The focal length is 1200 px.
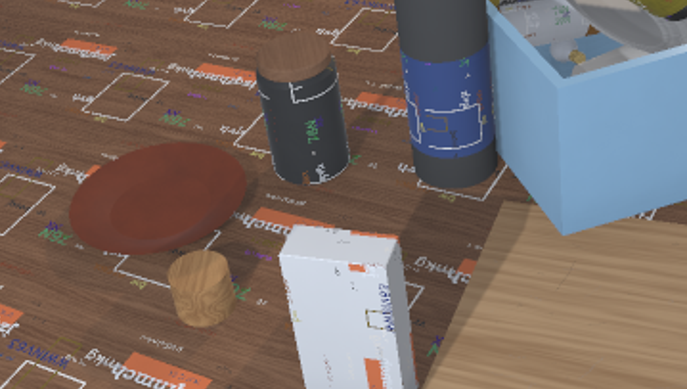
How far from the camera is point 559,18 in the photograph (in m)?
1.368

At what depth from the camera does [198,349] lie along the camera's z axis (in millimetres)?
1129

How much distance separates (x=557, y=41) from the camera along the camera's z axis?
1394mm

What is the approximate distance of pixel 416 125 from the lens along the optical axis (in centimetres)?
124.8

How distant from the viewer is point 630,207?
1.201m

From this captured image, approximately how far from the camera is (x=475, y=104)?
3.999 ft

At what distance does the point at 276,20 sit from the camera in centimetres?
161.3

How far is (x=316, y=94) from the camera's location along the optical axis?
1239 millimetres
